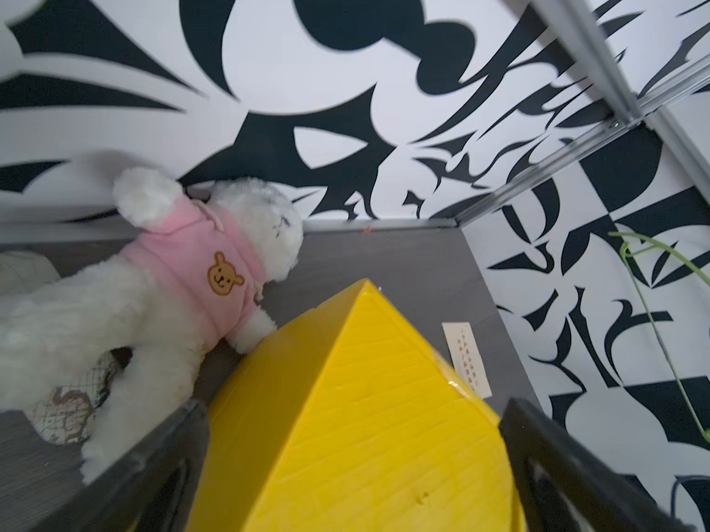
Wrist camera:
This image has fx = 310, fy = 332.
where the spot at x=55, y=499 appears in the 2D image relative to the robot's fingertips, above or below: below
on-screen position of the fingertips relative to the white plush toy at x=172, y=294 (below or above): below
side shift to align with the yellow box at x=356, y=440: right by 0.003 m
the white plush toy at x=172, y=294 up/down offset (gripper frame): down by 0.073 m
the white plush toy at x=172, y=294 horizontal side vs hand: left
